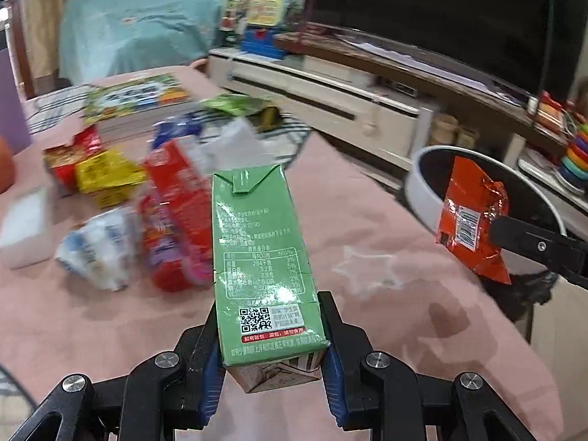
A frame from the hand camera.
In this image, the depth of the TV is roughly 84.9 cm.
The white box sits 21.3 cm from the camera.
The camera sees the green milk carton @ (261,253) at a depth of 10.7 cm.
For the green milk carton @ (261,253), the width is 3.2 cm.
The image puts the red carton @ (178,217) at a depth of 21.1 cm.
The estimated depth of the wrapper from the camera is 15.9 cm.
